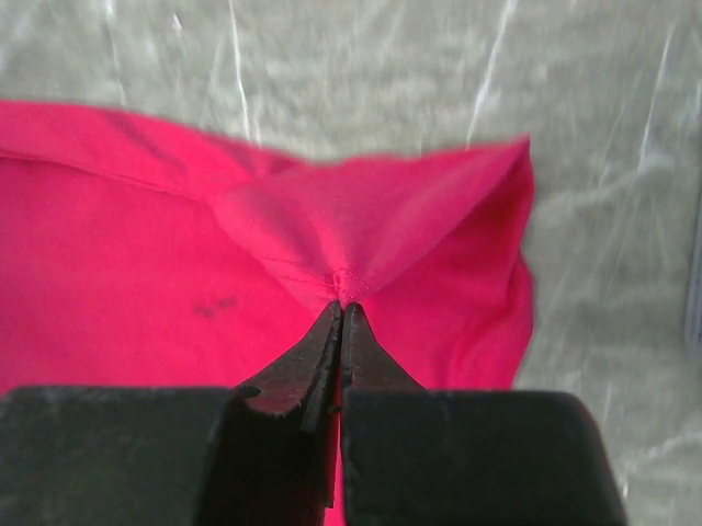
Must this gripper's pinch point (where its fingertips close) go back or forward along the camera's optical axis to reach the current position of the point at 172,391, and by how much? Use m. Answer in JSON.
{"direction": "back", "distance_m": 0.115}

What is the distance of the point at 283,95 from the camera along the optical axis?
0.324m

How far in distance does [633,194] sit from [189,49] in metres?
0.345

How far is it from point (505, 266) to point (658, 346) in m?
0.120

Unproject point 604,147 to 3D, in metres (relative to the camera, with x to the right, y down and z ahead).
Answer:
(0.171, -0.079, 0.298)

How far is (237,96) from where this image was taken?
0.327 m

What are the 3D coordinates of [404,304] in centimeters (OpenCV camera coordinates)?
(3.1, 3.0, 30.0)

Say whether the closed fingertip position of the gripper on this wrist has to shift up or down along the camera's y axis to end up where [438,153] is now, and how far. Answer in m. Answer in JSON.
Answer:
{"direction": "up", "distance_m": 0.095}

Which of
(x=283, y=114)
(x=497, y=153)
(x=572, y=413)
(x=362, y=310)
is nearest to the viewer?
(x=572, y=413)

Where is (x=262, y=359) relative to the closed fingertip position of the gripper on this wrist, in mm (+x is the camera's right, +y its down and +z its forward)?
(-67, 55, 172)

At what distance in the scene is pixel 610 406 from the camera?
0.296 meters

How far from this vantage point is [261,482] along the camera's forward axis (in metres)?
0.046

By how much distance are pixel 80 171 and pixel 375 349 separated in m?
0.338

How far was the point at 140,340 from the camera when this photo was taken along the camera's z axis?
33.2 centimetres

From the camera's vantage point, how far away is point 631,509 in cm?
29.3

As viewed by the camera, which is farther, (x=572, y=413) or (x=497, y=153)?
(x=497, y=153)

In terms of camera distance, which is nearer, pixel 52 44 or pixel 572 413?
pixel 572 413

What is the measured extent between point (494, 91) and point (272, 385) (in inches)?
11.48

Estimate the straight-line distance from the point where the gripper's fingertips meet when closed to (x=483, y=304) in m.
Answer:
0.172

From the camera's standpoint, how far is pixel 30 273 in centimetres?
34.3

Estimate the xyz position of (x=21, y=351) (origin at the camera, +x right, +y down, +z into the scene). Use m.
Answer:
(-0.273, 0.073, 0.343)

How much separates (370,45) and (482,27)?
8.1 cm

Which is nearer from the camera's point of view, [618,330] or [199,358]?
[618,330]

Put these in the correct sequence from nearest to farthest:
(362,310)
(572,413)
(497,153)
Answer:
(572,413), (362,310), (497,153)

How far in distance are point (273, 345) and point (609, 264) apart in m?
0.246

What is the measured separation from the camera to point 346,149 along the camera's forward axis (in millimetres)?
318

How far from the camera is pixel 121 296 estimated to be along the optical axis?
1.096 feet
